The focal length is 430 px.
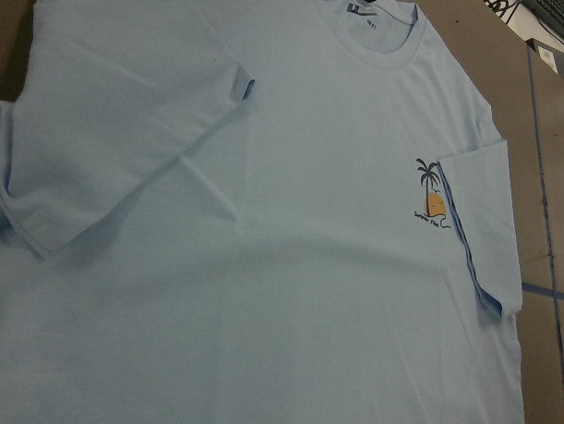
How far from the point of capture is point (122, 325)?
0.744 feet

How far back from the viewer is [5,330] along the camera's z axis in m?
0.195

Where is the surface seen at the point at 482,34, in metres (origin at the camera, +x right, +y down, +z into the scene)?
(0.277, -0.245, 0.595)

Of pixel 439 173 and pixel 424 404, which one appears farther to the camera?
pixel 439 173

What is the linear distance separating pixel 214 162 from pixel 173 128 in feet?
0.111

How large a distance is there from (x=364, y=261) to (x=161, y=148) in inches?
7.38

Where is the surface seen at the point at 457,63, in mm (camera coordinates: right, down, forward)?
(215, -183, 529)

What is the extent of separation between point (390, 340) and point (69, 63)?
1.000 feet

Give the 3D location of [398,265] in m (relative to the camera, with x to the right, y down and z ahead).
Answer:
(0.103, 0.047, 0.381)

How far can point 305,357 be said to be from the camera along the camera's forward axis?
0.298 meters

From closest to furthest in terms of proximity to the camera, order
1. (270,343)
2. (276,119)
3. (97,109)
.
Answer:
(97,109), (270,343), (276,119)

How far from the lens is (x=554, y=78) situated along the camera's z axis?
2.466 ft

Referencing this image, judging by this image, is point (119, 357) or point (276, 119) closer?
point (119, 357)

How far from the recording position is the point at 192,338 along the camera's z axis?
250 millimetres

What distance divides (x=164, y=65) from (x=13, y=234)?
0.136 metres

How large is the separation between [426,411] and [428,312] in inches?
3.31

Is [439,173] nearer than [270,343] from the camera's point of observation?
No

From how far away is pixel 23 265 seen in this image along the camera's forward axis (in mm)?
204

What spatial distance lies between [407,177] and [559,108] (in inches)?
19.86

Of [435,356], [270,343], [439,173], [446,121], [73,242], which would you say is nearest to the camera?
[73,242]

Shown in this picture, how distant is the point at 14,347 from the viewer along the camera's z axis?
0.641 feet

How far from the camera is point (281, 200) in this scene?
0.311 meters

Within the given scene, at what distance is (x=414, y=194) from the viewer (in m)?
0.418
